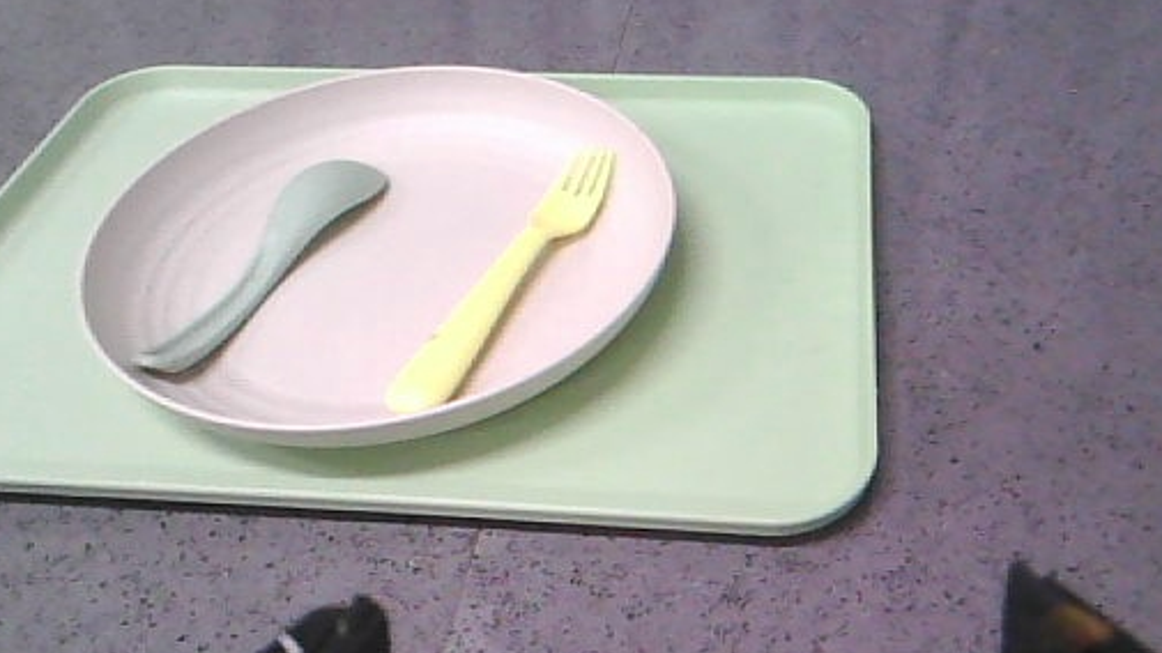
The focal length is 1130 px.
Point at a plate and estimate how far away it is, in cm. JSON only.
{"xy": [470, 143], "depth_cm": 51.1}
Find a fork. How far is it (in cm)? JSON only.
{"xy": [433, 373], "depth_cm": 40.4}
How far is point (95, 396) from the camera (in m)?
0.420
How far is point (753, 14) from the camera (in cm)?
61.5
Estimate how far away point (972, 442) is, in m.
0.386
